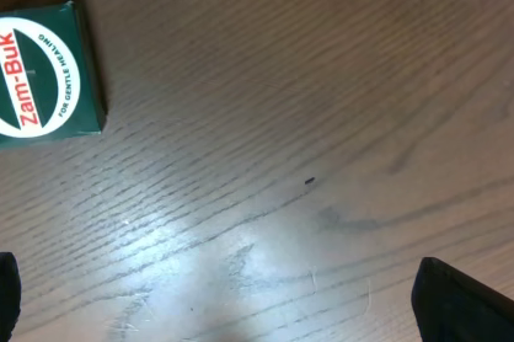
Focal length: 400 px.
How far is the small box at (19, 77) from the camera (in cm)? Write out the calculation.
Real size: about 6.0 cm
Opposite edges: (9, 13), (30, 143)
Size in the image = sqrt((30 - 9)^2 + (143 - 13)^2) = 132 px
Depth = focal length * real size / size in the image = 400 * 6.0 / 132 = 18.2 cm
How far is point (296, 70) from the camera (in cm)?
22.4
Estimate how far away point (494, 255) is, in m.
0.289
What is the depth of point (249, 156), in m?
0.238
